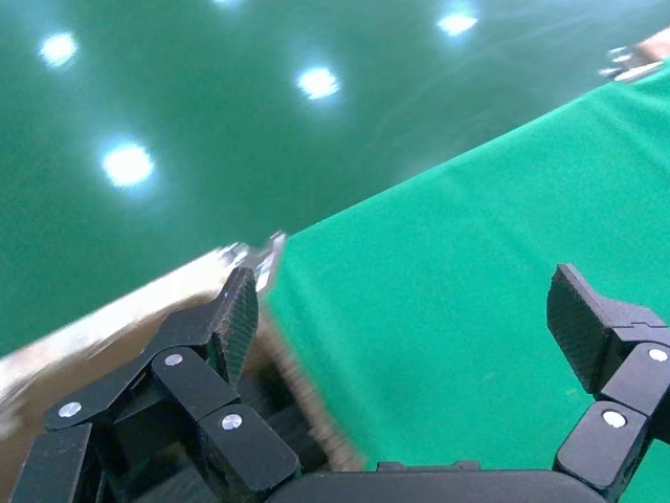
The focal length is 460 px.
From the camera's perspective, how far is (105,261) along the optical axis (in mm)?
509

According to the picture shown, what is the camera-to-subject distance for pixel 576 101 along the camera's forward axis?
0.617m

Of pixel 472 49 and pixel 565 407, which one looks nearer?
pixel 565 407

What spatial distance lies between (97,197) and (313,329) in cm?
29.1

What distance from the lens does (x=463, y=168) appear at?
567mm

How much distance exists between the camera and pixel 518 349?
0.472 m

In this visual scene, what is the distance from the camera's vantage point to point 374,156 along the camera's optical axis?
573mm

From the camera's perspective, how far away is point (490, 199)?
54.8 centimetres

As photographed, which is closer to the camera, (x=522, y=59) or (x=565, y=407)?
(x=565, y=407)

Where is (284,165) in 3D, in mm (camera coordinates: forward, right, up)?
(564, -60, 105)

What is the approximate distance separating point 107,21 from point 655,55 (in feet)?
2.651

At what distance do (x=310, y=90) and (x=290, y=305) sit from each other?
298 millimetres

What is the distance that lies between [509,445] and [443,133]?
0.383 m

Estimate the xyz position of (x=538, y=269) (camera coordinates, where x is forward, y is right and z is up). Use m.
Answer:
(0.510, 0.237, -0.021)

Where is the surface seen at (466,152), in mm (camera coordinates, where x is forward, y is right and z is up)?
(579, 171, 128)

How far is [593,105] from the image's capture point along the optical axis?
24.08 inches

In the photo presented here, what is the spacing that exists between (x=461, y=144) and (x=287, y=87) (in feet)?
0.794

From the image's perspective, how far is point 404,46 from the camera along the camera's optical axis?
25.75 inches

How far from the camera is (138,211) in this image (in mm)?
533

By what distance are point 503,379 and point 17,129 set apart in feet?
2.070
